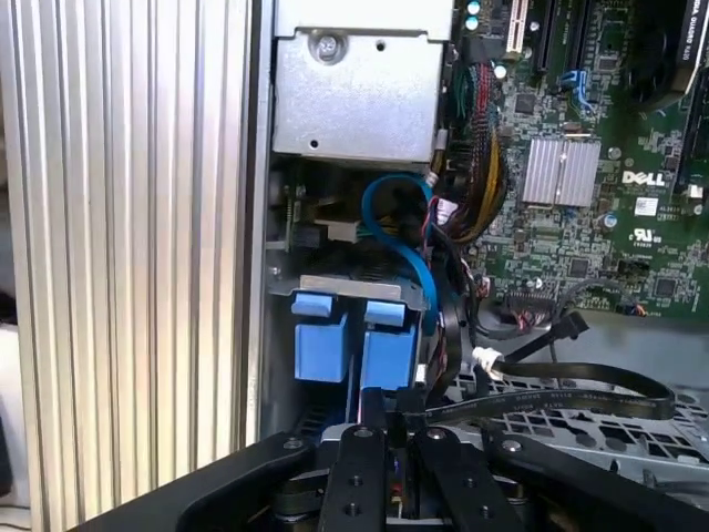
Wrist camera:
Check whether the distance from the camera to the disk @ column 388, row 357 is below 18 inches. (yes/no)

Yes.

In this image, is the spot at column 280, row 154 over 4.8 inches away from the camera? (yes/no)

Yes.

Is the gap between the camera and the spot at column 464, row 80 smaller than 13 inches? (yes/no)

Yes.

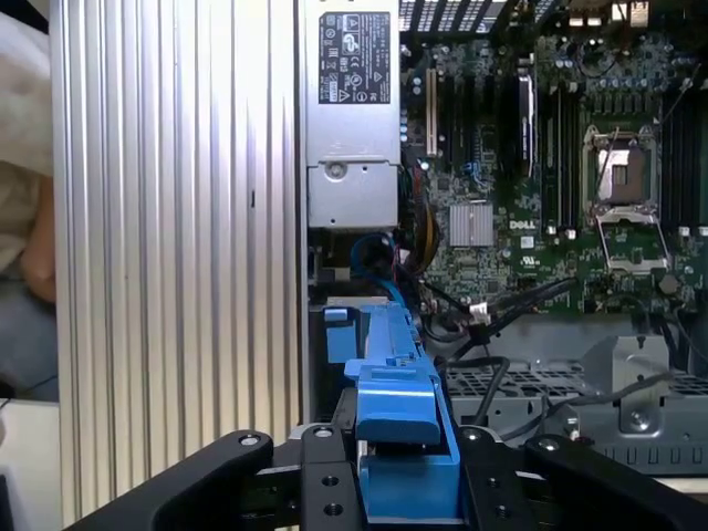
Check whether the distance from the camera to the disk @ column 393, row 408 is below 2 inches. (yes/no)

No.

In this image, is the spot at column 68, row 215 over 8.6 inches away from the camera? (yes/no)

Yes.

Is the gap between the camera and the spot at column 524, row 460 smaller than 8 inches? (yes/no)

Yes.

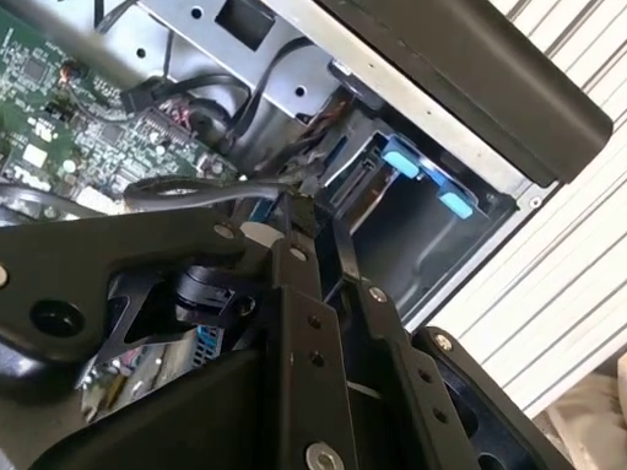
Check whether the distance from the camera to the cage @ column 417, row 246 is below 20 inches. (yes/no)

Yes.

In this image, is the board @ column 26, row 80 over 7 inches away from the camera? (yes/no)

Yes.

Is the gap between the camera and the spot at column 167, row 172 smaller than 5 inches? (yes/no)

No.

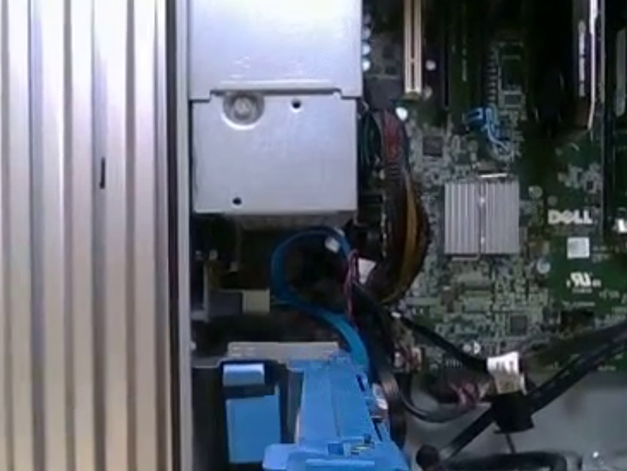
Check whether the distance from the camera to the spot at column 395, row 253 is below 7 inches. (yes/no)

No.

In this image, is the spot at column 511, row 468 over 8 inches away from the camera? (yes/no)

Yes.

Is the gap between the camera and the spot at column 148, row 196 smaller than 20 inches? (yes/no)

Yes.

